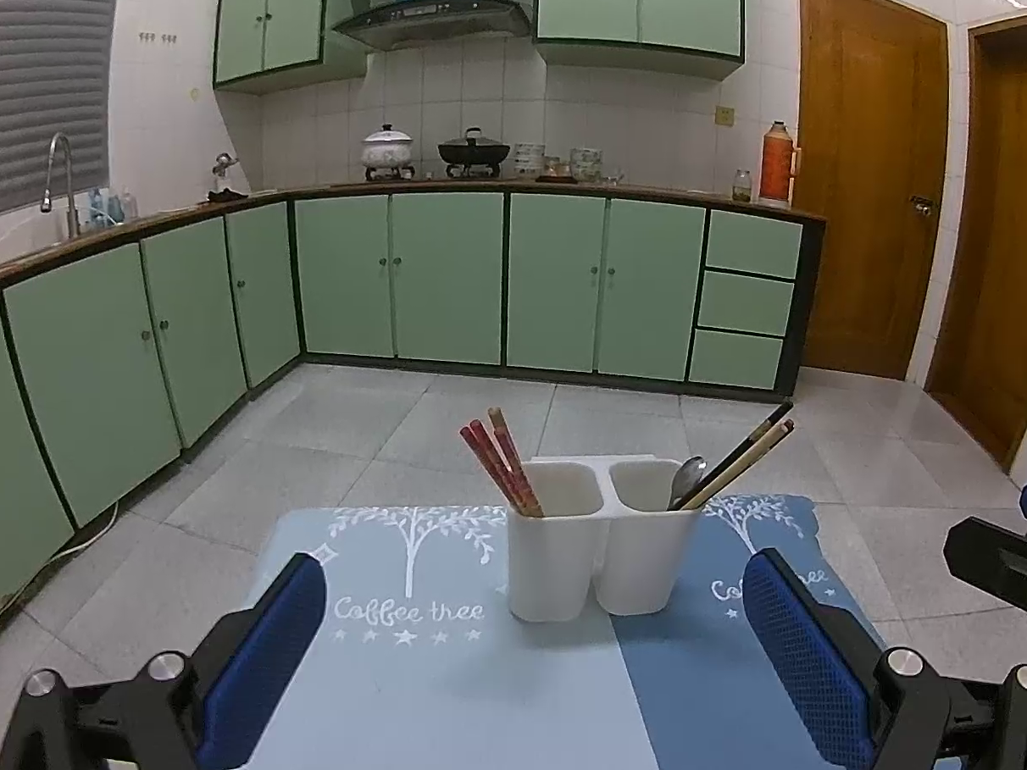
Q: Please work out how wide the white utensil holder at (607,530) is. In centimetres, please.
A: about 13.8 cm
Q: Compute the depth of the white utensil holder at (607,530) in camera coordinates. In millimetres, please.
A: about 371 mm
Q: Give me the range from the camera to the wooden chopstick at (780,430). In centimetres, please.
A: about 31.1 cm
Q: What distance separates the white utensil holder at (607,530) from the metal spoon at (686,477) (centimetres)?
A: about 8.6 cm
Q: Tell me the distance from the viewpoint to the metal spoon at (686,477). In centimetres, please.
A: about 40.8 cm
